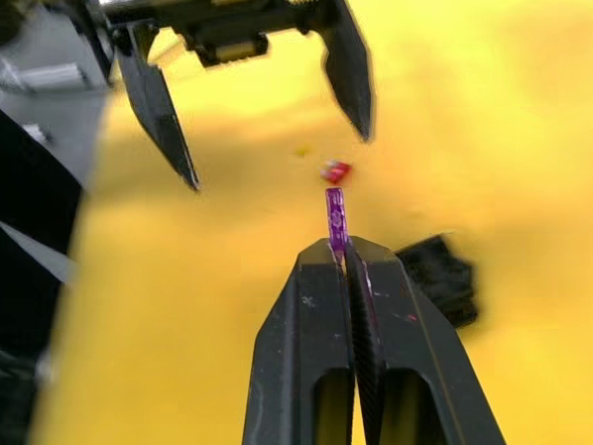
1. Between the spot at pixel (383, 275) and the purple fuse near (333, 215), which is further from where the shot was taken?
purple fuse near (333, 215)
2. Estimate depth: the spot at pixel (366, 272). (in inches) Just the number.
2.9
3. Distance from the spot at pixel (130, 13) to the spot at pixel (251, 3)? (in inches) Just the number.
2.1
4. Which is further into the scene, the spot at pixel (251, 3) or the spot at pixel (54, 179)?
spot at pixel (54, 179)
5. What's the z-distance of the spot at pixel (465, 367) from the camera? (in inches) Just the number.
2.4
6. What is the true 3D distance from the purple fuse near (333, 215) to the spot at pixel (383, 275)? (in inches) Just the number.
1.3
